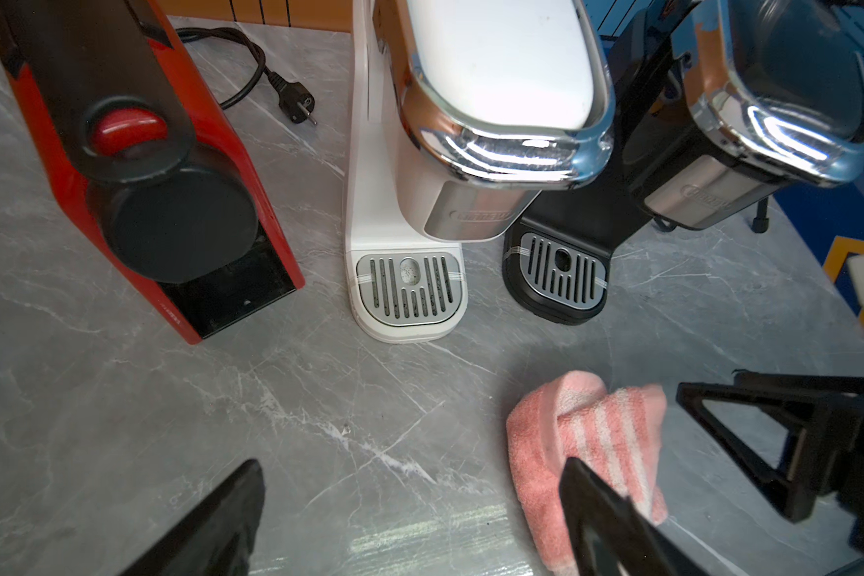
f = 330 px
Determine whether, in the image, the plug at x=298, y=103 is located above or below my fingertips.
Above
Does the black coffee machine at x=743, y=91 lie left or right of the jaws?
Right
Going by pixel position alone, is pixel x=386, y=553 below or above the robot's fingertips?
Below
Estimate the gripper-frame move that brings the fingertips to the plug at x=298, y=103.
13.1cm left, 9.5cm up, 36.2cm forward
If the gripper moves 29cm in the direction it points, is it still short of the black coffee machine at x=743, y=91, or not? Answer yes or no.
No
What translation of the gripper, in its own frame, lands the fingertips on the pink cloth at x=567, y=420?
11.9cm right, 11.2cm down, 12.2cm forward
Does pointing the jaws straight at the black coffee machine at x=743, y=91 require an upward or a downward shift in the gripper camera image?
Up
